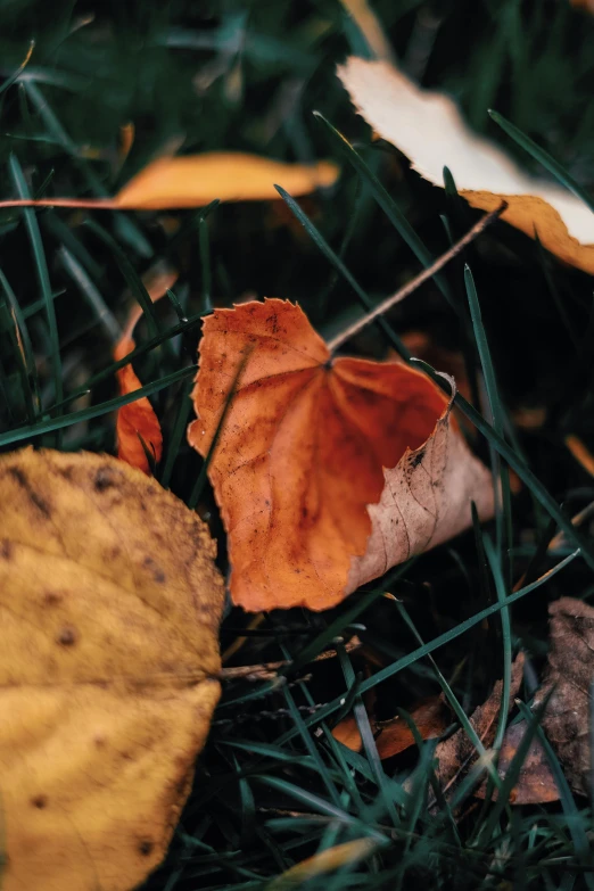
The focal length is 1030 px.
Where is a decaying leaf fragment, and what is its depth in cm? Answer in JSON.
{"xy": [323, 459], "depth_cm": 16.1}
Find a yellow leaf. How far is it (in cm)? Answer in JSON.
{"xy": [219, 181], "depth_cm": 19.2}
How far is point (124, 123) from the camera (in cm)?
20.8
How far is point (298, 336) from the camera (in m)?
0.159
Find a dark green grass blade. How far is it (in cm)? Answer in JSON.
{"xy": [498, 429], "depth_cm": 15.8}
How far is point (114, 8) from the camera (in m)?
0.216
